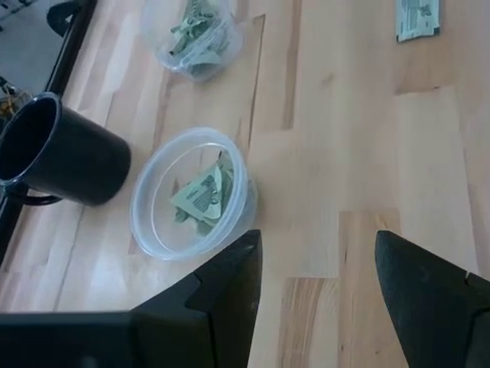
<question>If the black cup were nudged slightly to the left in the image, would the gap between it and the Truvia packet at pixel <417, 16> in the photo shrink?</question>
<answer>No</answer>
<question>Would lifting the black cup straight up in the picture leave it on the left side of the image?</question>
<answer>Yes</answer>
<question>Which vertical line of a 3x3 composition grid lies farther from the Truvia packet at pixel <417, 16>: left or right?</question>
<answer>Left</answer>
